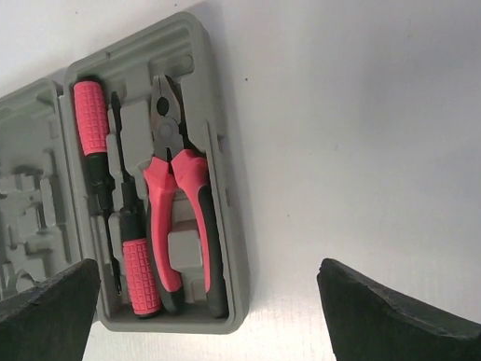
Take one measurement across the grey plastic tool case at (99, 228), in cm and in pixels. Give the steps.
Real span: about 20.0 cm
Endpoints: (73, 64), (115, 330)
Span in the image = sqrt((115 - 73)^2 + (330 - 64)^2) = 269 px
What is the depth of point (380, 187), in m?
0.200
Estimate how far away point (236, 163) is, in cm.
23.9
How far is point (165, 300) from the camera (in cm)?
25.2
